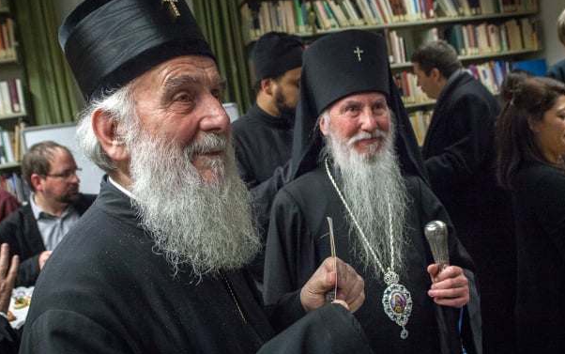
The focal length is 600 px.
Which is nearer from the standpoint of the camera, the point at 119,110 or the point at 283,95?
the point at 119,110

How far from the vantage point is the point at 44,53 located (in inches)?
228

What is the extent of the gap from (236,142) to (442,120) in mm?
1341

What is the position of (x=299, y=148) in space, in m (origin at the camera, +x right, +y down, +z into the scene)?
(0.07, -0.11, 2.27)

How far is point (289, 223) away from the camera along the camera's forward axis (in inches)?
80.7

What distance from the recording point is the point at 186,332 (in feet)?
3.62

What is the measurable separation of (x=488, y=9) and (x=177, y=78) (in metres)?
6.41

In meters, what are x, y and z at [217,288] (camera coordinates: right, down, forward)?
(-0.13, 0.23, 1.23)

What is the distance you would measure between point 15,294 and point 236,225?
7.25 ft

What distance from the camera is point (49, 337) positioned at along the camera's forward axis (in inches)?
36.6

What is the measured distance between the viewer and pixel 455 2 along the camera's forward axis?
6.70 m

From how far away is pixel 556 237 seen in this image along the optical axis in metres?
2.63

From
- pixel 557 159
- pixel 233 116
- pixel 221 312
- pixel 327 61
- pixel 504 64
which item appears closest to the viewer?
pixel 221 312

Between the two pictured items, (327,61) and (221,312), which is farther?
(327,61)

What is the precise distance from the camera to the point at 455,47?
6704mm

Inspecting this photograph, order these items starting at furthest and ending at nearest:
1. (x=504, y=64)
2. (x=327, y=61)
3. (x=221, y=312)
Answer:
(x=504, y=64) → (x=327, y=61) → (x=221, y=312)

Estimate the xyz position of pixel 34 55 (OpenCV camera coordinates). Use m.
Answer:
(-2.41, -1.18, 5.77)

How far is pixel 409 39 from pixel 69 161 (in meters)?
4.50

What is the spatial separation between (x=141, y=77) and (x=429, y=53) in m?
2.99

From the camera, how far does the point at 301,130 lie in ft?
7.54

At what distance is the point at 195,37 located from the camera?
130cm

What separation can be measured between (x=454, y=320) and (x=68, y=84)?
4.95 m

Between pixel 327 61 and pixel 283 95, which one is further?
pixel 283 95
